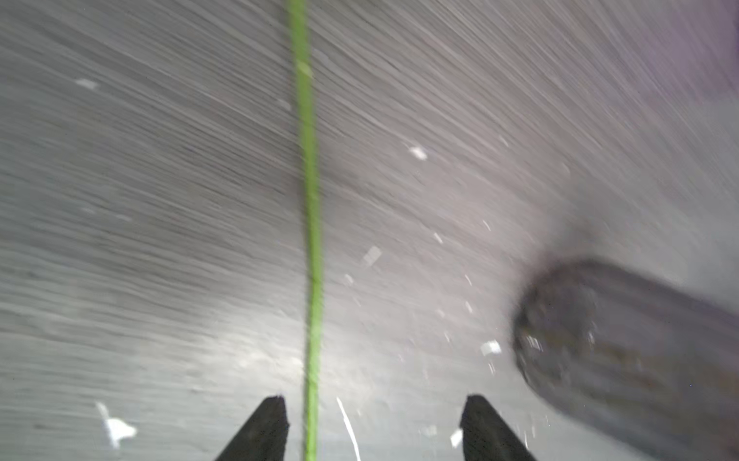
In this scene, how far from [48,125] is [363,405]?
0.182m

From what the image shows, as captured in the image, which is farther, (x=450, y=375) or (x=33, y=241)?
(x=450, y=375)

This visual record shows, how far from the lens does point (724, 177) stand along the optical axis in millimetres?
331

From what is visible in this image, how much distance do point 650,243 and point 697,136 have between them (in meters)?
0.106

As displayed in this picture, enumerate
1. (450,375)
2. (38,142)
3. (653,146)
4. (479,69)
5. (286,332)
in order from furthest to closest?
(653,146) → (450,375) → (479,69) → (286,332) → (38,142)

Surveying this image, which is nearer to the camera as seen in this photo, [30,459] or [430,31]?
[30,459]

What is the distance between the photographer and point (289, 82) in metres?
0.145

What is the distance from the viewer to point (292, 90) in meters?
0.147

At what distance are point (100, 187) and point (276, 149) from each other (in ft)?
0.219

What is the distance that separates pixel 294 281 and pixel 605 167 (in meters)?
0.241

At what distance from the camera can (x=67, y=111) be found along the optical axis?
116 millimetres

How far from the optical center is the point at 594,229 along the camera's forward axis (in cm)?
25.2

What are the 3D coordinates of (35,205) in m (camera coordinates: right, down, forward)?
(-0.118, -0.008, 0.116)

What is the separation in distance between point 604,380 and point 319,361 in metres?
0.166

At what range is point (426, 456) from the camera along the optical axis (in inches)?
8.35

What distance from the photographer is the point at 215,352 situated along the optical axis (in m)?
0.149

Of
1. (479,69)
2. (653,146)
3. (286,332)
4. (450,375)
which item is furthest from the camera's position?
(653,146)

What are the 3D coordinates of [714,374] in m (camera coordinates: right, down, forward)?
(0.178, 0.070, 0.168)

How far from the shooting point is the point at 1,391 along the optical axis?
120 mm

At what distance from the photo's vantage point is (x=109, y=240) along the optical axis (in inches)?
4.98

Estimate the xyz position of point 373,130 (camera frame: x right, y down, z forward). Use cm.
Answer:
(0.2, -4.7, 16.6)

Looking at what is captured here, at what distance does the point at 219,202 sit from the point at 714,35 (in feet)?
1.385

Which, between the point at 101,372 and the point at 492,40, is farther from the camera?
the point at 492,40
